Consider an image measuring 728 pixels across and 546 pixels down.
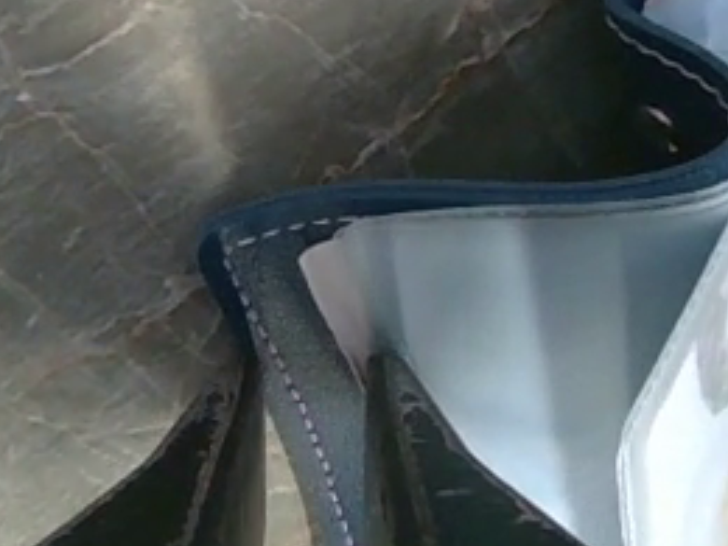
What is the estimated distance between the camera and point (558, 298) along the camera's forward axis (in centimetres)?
13.3

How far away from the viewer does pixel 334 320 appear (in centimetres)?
14.1

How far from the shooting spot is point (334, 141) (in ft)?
0.454

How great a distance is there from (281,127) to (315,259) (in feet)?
0.051

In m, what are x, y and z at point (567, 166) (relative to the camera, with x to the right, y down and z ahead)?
(0.026, -0.014, 0.157)

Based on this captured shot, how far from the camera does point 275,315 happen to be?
14.2 cm

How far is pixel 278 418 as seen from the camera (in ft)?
0.490

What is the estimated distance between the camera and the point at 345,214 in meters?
0.138

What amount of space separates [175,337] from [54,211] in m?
0.024

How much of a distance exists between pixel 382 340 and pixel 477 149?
2.7 centimetres

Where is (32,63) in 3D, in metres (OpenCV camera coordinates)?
(-0.033, -0.021, 0.117)

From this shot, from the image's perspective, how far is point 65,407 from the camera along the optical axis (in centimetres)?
14.1

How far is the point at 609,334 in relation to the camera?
0.135m

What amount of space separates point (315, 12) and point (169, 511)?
57 millimetres

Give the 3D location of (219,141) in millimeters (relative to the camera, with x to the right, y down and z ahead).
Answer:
(-16, -14, 132)

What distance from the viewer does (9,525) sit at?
0.147 m

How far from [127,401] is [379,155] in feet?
0.138

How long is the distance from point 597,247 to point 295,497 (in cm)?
6.0
